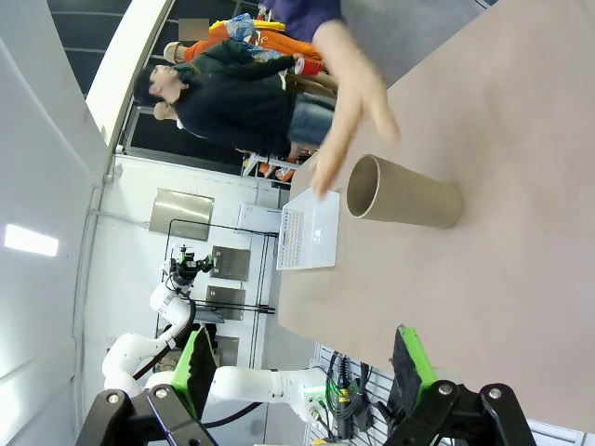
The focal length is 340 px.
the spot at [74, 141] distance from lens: 114.7 in.
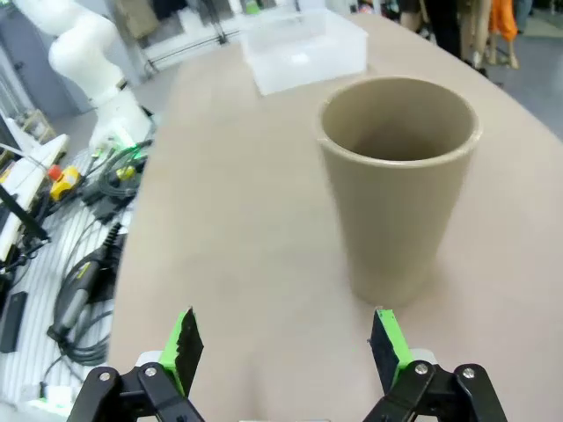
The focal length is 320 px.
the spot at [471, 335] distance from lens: 8.3 in.
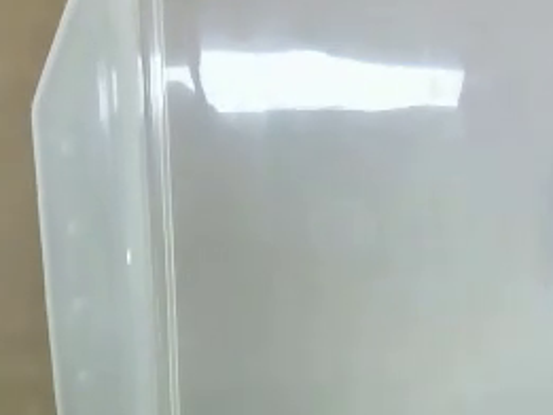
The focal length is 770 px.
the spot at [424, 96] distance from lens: 7.1 in.
